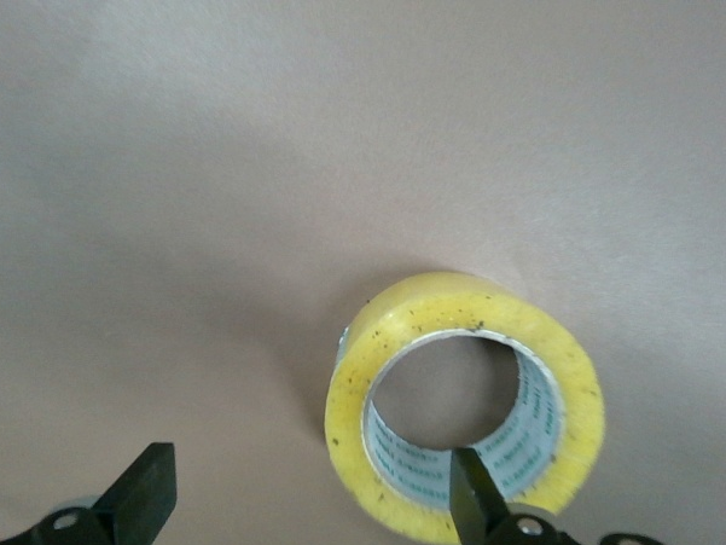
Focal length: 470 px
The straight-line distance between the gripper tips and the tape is 9 centimetres.
